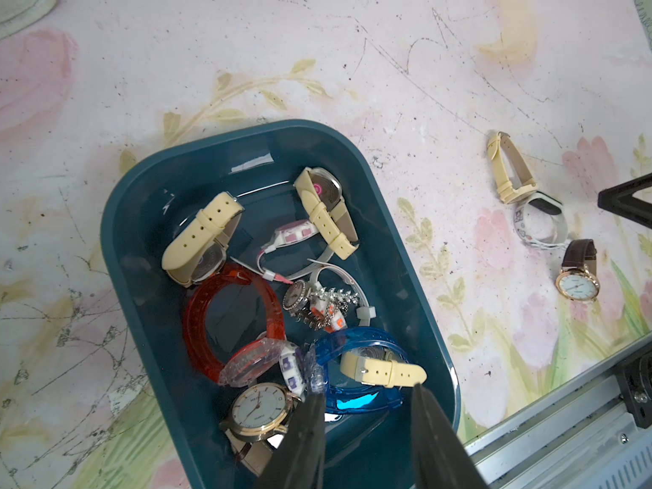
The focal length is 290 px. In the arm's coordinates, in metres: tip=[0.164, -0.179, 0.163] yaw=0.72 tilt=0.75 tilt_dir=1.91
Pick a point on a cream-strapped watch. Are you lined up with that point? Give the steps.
Cream-strapped watch: pixel (195, 255)
Going straight down, the gripper lands at: (316, 360)
Gap right in the picture ≈ -0.079 m
Gap up in the picture ≈ 0.064 m
Picture right, in the arm's axes = (cos(yaw), sin(yaw)) = (cos(0.72), sin(0.72)) = (0.752, 0.659)
Picture up, in the arm's axes = (-sin(yaw), cos(yaw)) = (-0.659, 0.752)
Move = gap right · picture right + gap up · picture up = -0.079 · (0.752, 0.659) + 0.064 · (-0.659, 0.752) = (-0.102, -0.004) m
Target = tip + move = (0.164, -0.179) + (-0.102, -0.004) = (0.062, -0.183) m
Distance to move = √((-0.102)² + (-0.004)²) = 0.102 m
Lined up (within 0.02 m)? 0.102 ≥ 0.02, so no
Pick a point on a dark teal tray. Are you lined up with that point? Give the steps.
Dark teal tray: pixel (175, 181)
Going straight down, the gripper lands at: (316, 360)
Gap right in the picture ≈ -0.096 m
Gap up in the picture ≈ 0.109 m
Picture right, in the arm's axes = (cos(yaw), sin(yaw)) = (cos(0.72), sin(0.72)) = (0.752, 0.659)
Picture up, in the arm's axes = (-sin(yaw), cos(yaw)) = (-0.659, 0.752)
Move = gap right · picture right + gap up · picture up = -0.096 · (0.752, 0.659) + 0.109 · (-0.659, 0.752) = (-0.144, 0.019) m
Target = tip + move = (0.164, -0.179) + (-0.144, 0.019) = (0.020, -0.160) m
Distance to move = √((-0.144)² + 0.019²) = 0.145 m
Lined up (within 0.02 m)? 0.145 ≥ 0.02, so no
